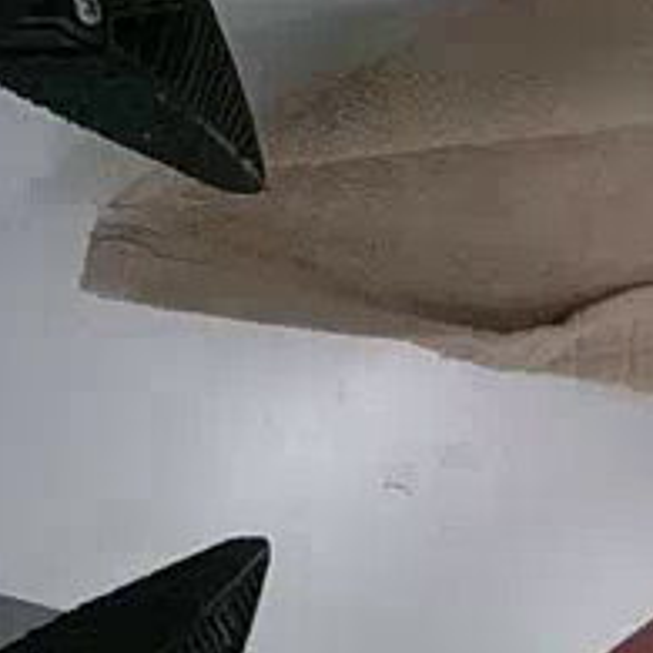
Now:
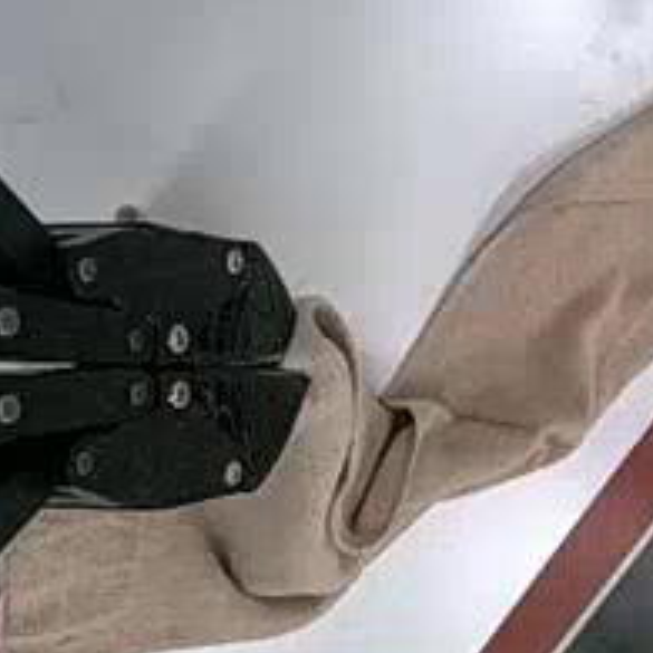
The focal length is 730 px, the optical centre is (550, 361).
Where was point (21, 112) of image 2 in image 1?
out of view
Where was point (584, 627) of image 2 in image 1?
out of view
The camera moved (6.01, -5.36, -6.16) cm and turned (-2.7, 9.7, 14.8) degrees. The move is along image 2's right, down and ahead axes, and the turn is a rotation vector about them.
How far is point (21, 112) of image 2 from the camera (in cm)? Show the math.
Same point in image 1: out of view, so can't triangulate
Depth ≈ 23.9 cm
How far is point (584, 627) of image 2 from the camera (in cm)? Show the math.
Same point in image 1: out of view, so can't triangulate
Depth ≈ 317.8 cm
